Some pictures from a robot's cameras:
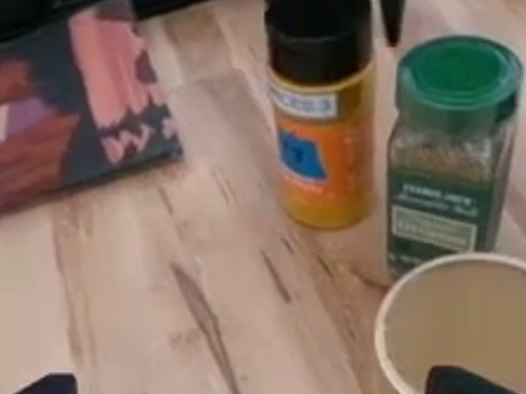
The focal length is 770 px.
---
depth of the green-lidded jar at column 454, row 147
Estimated at 29.3 centimetres.
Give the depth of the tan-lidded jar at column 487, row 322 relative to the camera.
About 21.9 centimetres from the camera.
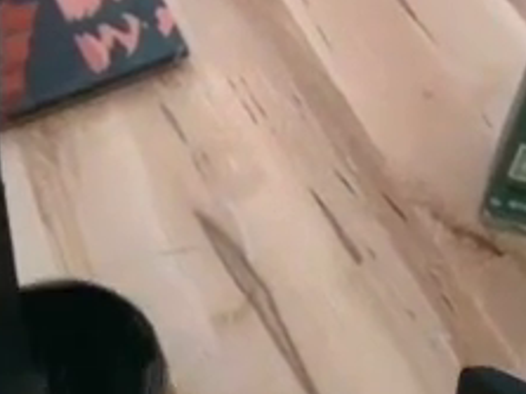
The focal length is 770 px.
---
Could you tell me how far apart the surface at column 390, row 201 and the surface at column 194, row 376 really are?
About 10.1 centimetres, straight-line.
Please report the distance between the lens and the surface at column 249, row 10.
The surface at column 249, row 10 sits about 35.6 centimetres away.
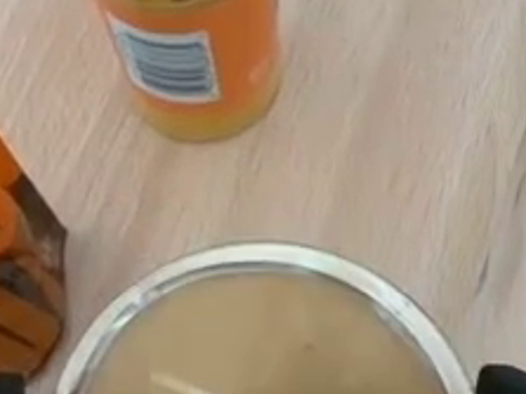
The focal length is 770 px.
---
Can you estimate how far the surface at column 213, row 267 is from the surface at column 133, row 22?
Best guess: 9.8 centimetres.
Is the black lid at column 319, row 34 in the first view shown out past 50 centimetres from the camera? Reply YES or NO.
NO
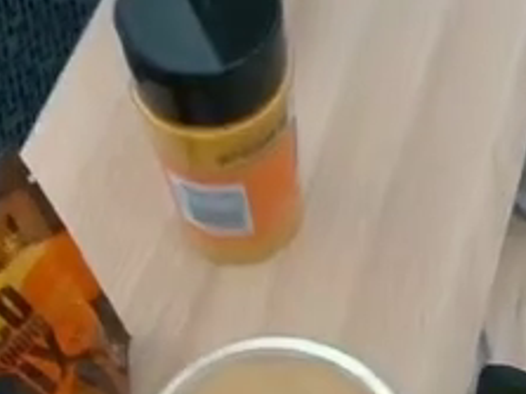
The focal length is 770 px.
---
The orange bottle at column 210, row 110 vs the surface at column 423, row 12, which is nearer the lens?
It's the orange bottle at column 210, row 110.
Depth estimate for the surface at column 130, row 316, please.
Roughly 28.2 centimetres.
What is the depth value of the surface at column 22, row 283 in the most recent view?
The depth is 20.4 centimetres.
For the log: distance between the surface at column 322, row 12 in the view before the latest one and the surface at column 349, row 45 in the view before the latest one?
Roughly 1.5 centimetres.
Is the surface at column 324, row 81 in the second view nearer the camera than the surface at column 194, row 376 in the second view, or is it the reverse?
The surface at column 194, row 376 in the second view is closer.
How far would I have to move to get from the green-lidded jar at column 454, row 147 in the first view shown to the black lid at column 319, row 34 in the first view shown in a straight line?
Just about 7.0 centimetres.
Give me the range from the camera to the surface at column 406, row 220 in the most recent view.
About 29.2 centimetres from the camera.
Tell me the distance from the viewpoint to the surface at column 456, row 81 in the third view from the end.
Depth: 33.0 centimetres.
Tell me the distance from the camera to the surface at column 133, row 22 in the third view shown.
Around 18.1 centimetres.
